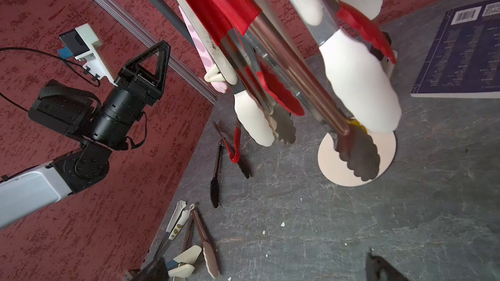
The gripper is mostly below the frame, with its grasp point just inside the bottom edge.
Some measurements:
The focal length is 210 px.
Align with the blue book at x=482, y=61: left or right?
right
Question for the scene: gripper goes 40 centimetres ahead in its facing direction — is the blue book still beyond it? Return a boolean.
false
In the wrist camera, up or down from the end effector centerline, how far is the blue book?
up: 6.7 centimetres
